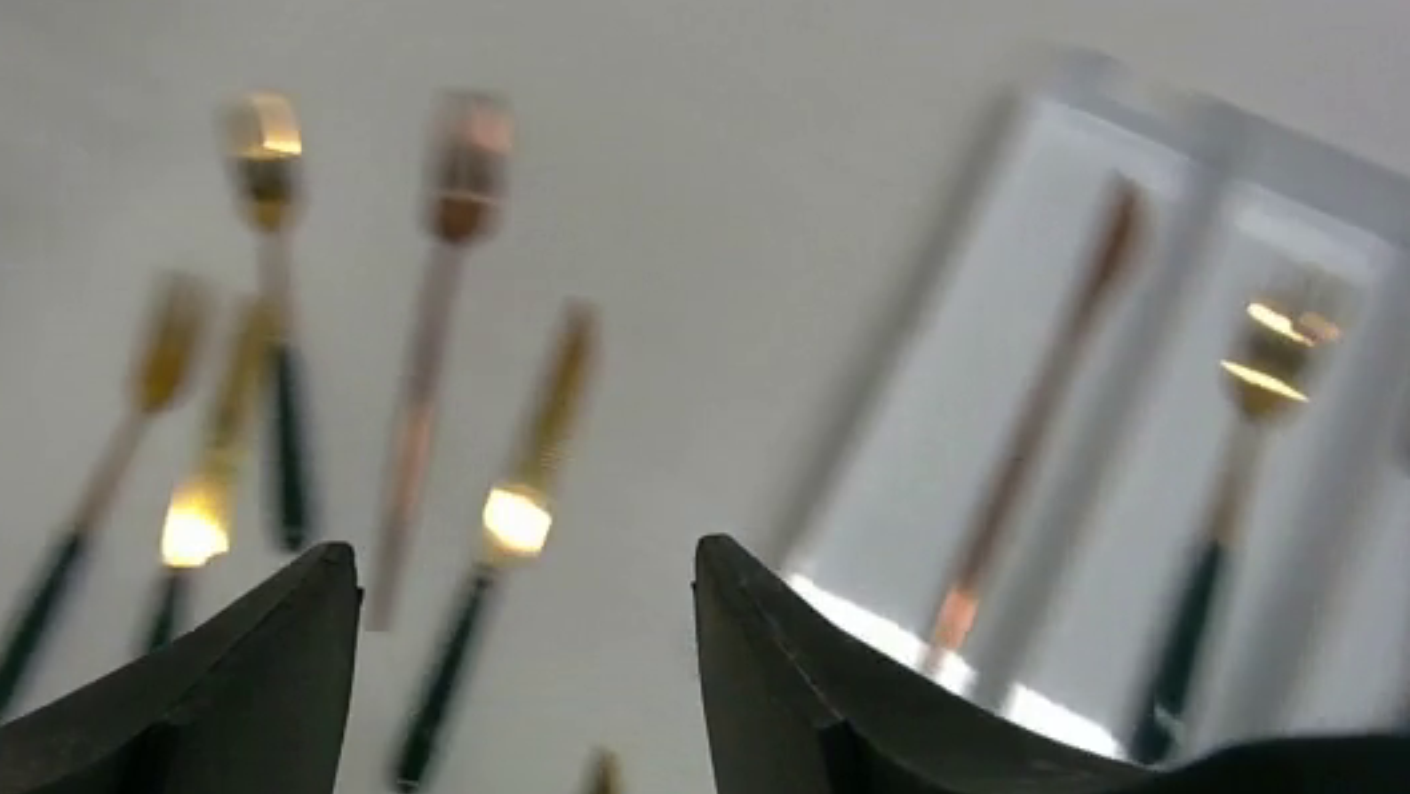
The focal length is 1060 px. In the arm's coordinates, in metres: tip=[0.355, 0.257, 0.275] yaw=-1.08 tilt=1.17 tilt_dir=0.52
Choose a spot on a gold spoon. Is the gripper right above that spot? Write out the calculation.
Gold spoon: at (1288, 326)
Spot straight below the gripper: (598, 677)
Gap right in the image ≈ 0.261 m
Gap up in the image ≈ 0.121 m
Image right, in the arm's axes = (cos(yaw), sin(yaw)) = (cos(-1.08), sin(-1.08)) = (0.471, -0.882)
Image up, in the arm's axes = (-sin(yaw), cos(yaw)) = (0.882, 0.471)
Move = gap right * image right + gap up * image up = 0.261 * (0.471, -0.882) + 0.121 * (0.882, 0.471) = (0.230, -0.173) m
Goal = tip + move = (0.355, 0.257) + (0.230, -0.173) = (0.585, 0.084) m
Length of the move = sqrt(0.230^2 + (-0.173)^2) = 0.288 m
Lined up (within 0.02 m)? 0.288 >= 0.02, so no
